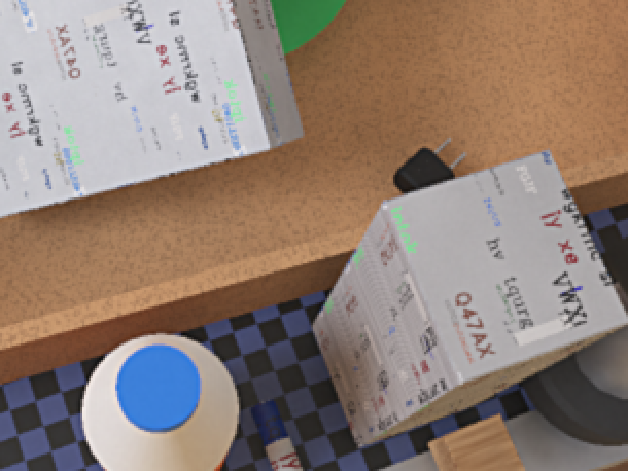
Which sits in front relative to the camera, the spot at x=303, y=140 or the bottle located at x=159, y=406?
The bottle located at x=159, y=406.
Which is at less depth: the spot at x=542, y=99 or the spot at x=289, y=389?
The spot at x=289, y=389.
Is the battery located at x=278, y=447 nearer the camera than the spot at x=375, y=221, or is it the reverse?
The spot at x=375, y=221.
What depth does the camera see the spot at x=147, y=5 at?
439mm.
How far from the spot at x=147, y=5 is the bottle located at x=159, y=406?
197mm.
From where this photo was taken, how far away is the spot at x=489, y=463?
501mm.
